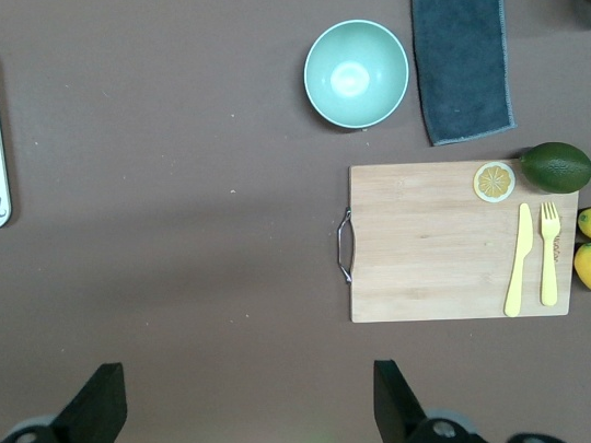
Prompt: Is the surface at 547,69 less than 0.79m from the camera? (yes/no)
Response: yes

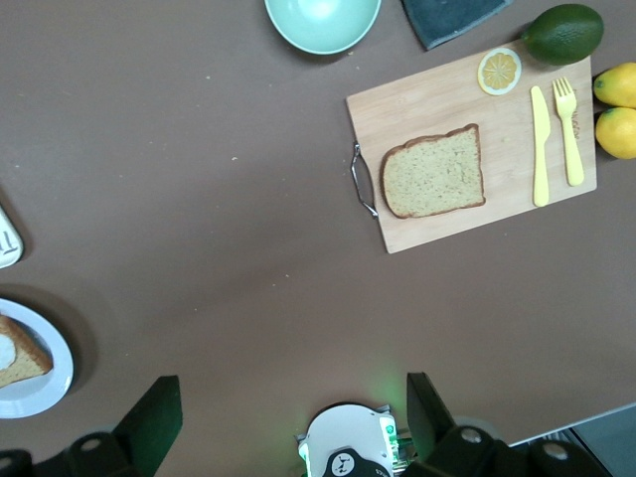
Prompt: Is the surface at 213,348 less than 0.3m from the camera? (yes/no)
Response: no

